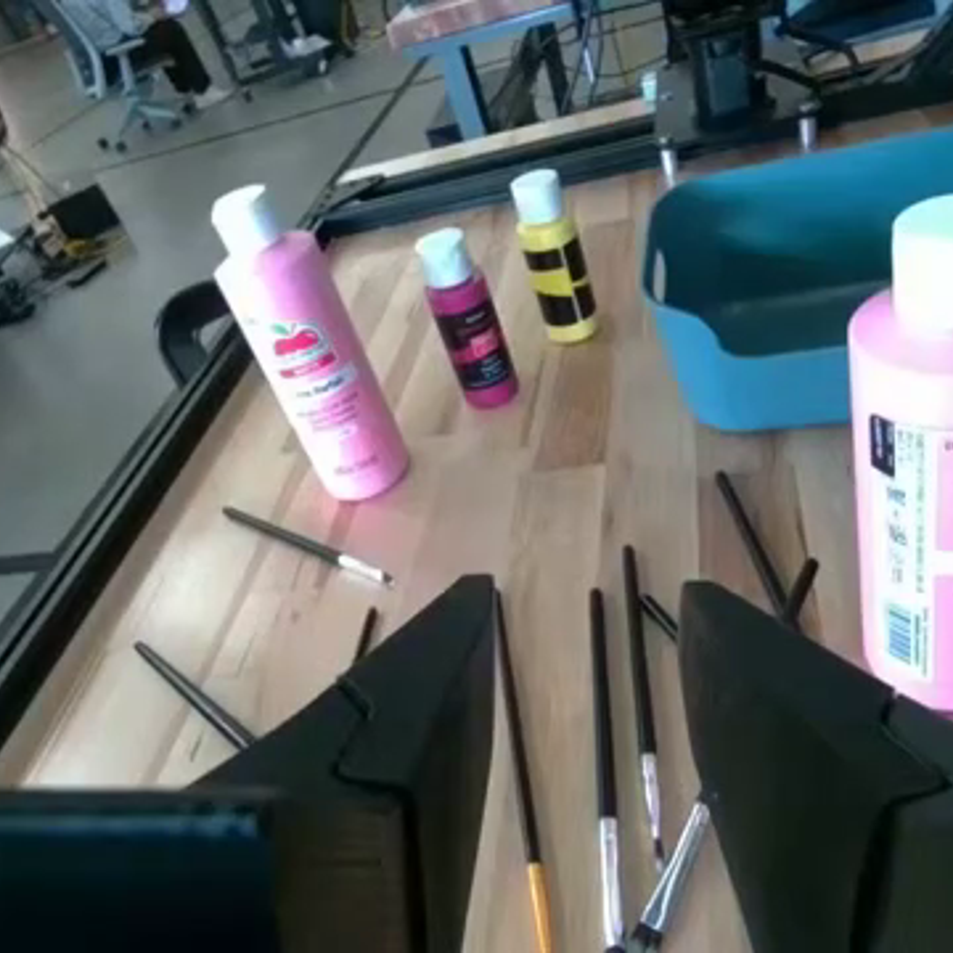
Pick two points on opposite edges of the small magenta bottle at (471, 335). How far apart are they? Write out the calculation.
Actual size ≈ 10.3 cm
Edge pixels: (437, 231), (495, 406)
Apparent size = sqrt((495 - 437)^2 + (406 - 231)^2) = 184 px
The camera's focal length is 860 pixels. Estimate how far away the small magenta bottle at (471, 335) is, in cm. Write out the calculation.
Depth = focal length * actual size / apparent size = 860 * 10.3 / 184 = 48.1 cm
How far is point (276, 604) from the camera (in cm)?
41.5
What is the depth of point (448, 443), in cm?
48.0
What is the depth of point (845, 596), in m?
0.325
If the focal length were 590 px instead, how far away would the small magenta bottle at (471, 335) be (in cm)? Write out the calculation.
Depth = focal length * actual size / apparent size = 590 * 10.3 / 184 = 33.0 cm
